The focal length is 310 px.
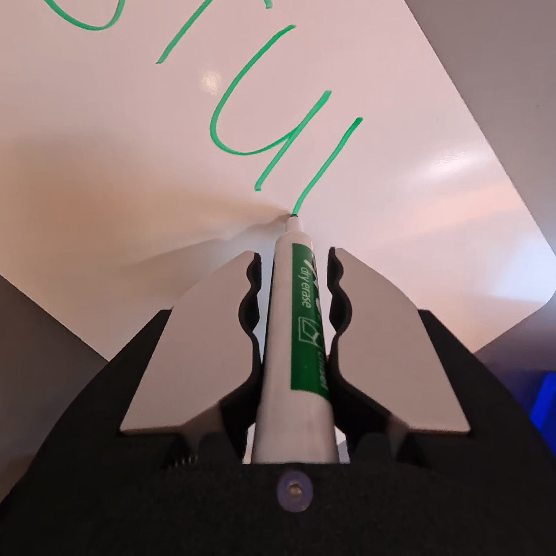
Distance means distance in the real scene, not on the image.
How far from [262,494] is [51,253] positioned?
6.69 inches

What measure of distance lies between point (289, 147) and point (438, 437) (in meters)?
0.131

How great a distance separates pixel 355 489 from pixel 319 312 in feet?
0.172

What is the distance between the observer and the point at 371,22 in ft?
0.427

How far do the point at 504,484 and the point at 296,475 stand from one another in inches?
1.43

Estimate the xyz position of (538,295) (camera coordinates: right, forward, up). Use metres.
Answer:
(0.149, 0.167, -0.010)

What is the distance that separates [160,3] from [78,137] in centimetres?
6.8

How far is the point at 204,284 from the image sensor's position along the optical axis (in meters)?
0.107

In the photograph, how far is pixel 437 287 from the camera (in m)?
0.167

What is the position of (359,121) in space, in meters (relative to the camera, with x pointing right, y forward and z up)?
(0.039, 0.143, 0.074)

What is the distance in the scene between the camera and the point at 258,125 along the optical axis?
5.69 inches

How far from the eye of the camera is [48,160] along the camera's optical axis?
15.2 centimetres

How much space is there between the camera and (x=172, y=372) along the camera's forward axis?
0.249 ft

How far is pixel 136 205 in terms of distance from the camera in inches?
6.20

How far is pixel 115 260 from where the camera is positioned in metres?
0.167

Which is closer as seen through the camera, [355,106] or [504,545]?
[504,545]

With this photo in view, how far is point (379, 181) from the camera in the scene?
0.495 ft

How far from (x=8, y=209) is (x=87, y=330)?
7.1 centimetres

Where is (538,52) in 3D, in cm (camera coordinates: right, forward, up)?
(11.9, 13.2, 10.3)

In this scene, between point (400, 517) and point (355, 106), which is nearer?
point (400, 517)
